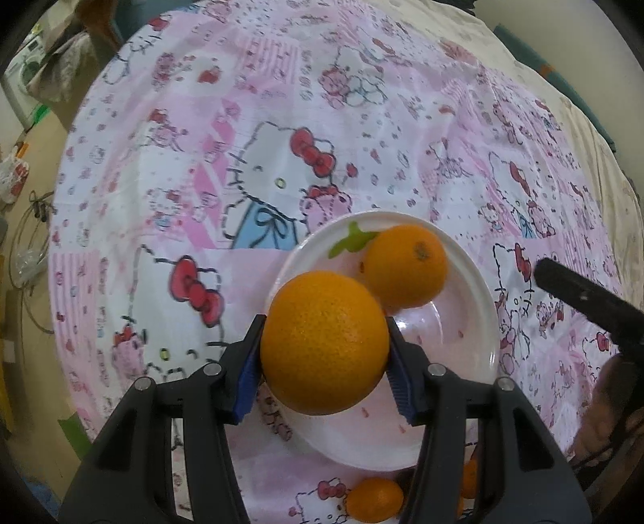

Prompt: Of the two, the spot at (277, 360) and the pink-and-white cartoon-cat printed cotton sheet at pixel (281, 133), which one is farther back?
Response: The pink-and-white cartoon-cat printed cotton sheet at pixel (281, 133) is the more distant one.

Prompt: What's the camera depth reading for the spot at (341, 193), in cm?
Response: 20.9 centimeters or so.

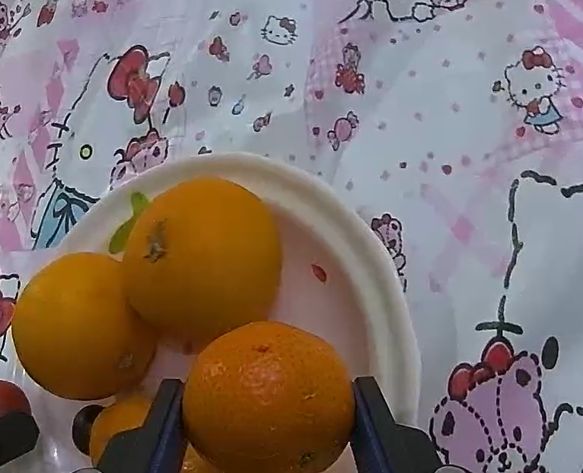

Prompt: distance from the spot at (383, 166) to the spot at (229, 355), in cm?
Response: approx 10.0 centimeters

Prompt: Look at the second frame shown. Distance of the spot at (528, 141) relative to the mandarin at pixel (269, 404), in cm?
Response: About 11.9 centimeters apart.

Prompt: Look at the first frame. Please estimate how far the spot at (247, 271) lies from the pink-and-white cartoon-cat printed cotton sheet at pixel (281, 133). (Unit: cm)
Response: It's about 13.7 centimeters.

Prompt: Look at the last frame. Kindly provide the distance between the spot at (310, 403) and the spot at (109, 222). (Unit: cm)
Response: Somewhere around 15.5 centimeters.

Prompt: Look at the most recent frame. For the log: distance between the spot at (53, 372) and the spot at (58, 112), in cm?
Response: Somewhere around 19.0 centimeters.

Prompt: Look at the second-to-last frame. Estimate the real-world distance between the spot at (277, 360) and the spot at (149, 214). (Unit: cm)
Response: I'd say 13.8 centimeters.

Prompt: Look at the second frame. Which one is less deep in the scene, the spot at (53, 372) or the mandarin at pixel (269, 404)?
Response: The mandarin at pixel (269, 404), I think.

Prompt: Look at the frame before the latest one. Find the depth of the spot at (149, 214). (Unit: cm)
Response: Maybe 14.0 centimeters.

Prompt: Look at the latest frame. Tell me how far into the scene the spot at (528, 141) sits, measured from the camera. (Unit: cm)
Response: 14.3 centimeters or so.

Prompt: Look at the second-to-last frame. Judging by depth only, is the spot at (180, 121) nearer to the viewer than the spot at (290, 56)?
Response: yes

